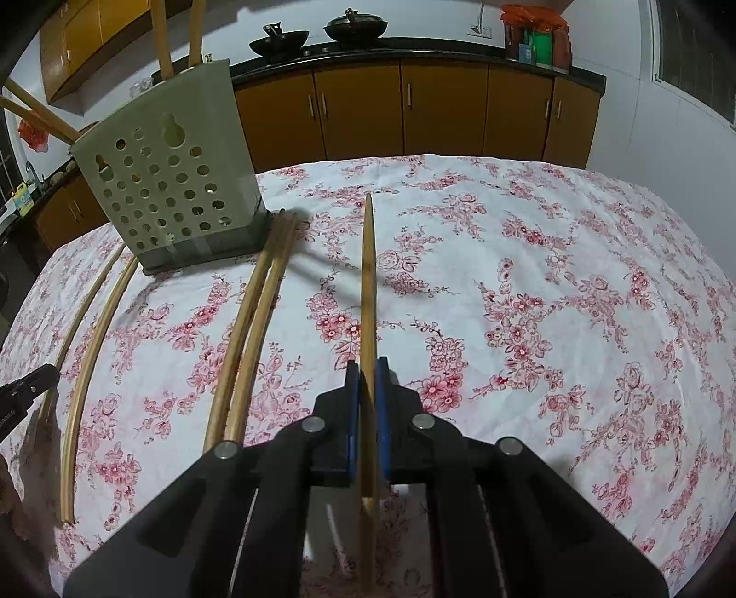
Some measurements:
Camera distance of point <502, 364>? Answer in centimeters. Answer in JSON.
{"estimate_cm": 12.8}
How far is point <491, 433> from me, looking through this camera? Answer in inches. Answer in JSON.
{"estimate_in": 4.2}
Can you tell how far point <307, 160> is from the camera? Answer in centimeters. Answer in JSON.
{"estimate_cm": 125.9}
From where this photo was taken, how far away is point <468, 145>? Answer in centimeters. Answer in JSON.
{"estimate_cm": 120.7}
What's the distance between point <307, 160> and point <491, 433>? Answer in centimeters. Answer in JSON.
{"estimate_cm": 141.8}
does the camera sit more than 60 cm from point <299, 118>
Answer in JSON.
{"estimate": true}
